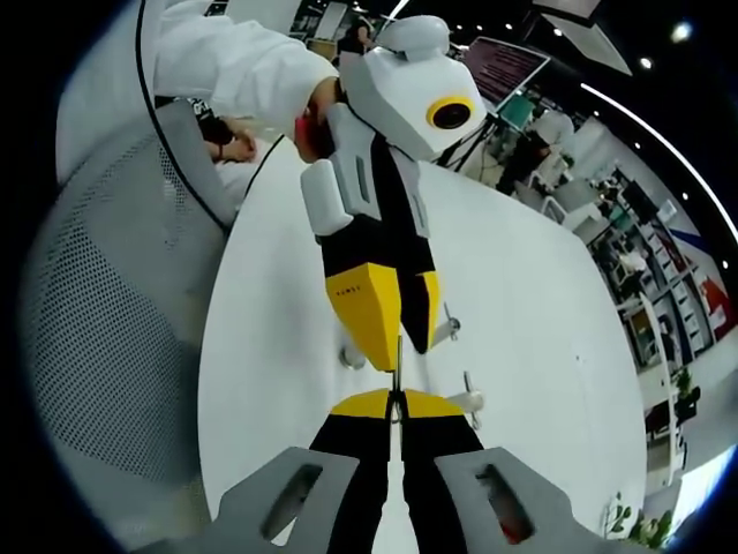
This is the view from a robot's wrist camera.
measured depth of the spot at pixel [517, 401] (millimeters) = 260
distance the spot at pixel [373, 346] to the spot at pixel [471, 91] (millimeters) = 138
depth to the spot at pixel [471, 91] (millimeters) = 95
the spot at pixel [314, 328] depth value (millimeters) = 222
